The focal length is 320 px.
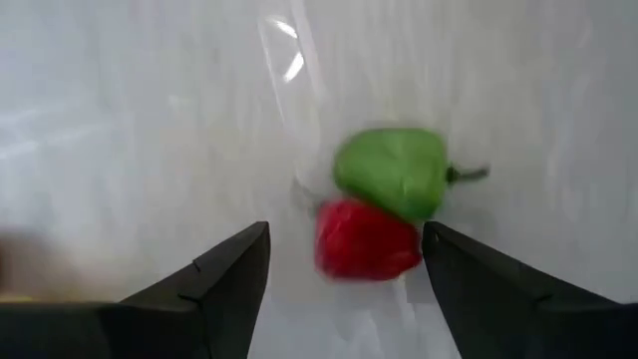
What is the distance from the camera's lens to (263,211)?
0.13 metres

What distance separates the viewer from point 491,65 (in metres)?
0.13

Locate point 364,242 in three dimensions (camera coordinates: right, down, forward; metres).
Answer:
(0.014, 0.019, 0.102)

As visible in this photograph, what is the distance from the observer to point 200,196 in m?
0.13

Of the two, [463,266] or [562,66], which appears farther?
[562,66]

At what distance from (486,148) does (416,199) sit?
4.6 cm

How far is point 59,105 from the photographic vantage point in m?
0.13

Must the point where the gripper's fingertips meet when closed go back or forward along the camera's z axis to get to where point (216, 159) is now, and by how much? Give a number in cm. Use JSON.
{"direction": "forward", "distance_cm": 2.0}

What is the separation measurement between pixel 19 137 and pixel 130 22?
0.07m

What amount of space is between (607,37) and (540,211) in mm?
72

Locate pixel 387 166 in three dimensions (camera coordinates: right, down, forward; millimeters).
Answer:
(21, -5, 105)

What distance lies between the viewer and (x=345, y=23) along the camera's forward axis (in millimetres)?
128

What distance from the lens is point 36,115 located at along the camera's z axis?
0.436 feet

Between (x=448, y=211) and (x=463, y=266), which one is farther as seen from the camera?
(x=448, y=211)

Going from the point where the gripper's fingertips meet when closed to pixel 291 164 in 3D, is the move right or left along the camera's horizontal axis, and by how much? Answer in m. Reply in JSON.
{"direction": "left", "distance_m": 0.022}

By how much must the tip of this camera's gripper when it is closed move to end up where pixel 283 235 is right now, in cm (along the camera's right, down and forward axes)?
(-2.5, 0.2, 1.8)

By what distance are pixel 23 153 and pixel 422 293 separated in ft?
0.57

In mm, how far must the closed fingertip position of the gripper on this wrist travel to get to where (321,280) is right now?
28

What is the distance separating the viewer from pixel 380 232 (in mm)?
103

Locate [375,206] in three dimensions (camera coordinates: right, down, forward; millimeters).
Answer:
(18, 8, 106)

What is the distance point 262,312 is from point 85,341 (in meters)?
0.10

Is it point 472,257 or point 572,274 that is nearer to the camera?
point 472,257

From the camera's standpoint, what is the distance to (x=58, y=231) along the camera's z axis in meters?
0.13

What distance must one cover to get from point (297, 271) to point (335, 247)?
3.3cm

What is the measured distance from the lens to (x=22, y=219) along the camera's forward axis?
0.13 metres
